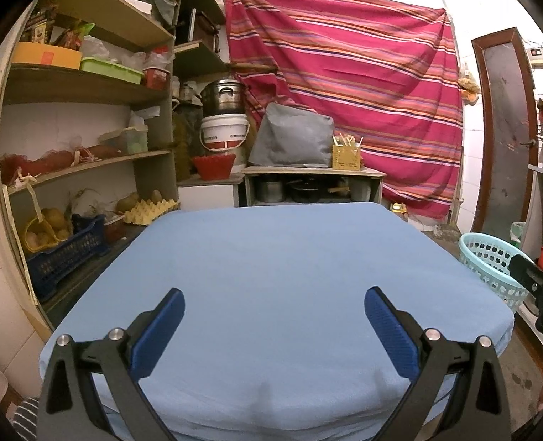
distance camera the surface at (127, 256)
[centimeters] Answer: 40.3 centimeters or so.
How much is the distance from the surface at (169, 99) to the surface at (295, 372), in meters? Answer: Estimated: 1.160 meters.
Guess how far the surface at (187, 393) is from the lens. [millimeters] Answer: It's roughly 147 millimeters from the lens.
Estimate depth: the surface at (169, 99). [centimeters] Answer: 88.2 centimeters.
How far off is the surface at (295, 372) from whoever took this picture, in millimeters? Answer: I'd say 176 millimeters.
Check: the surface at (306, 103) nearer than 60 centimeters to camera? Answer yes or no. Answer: no
